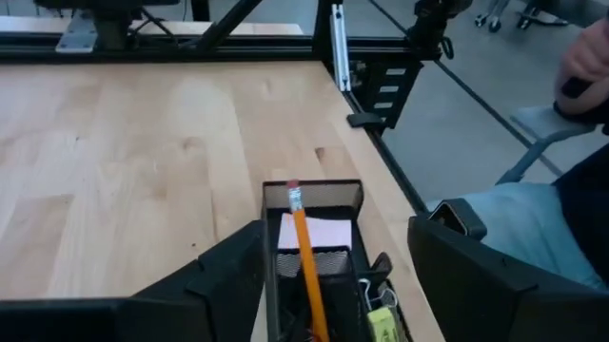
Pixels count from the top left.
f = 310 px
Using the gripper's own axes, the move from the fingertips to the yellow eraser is 48 mm to the right, 132 mm down and 88 mm forward.
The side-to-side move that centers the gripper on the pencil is 2 mm to the left.
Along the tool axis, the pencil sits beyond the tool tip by 52 mm.
